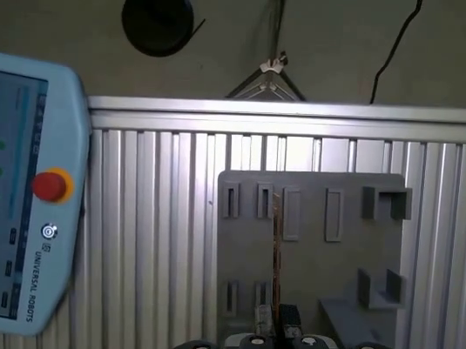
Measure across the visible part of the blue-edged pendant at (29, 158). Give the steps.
Real size ≈ 29.3 cm
Edges: (29, 58), (29, 335)
Apparent size = 335 − 58 = 277 px
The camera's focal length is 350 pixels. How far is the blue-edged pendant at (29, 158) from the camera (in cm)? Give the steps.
Depth = focal length × real size / apparent size = 350 × 29.3 / 277 = 37.0 cm
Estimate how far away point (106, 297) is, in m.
0.40
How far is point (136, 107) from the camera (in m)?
0.38
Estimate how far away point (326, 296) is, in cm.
39.1
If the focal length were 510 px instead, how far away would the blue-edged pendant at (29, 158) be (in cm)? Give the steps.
Depth = focal length × real size / apparent size = 510 × 29.3 / 277 = 53.9 cm
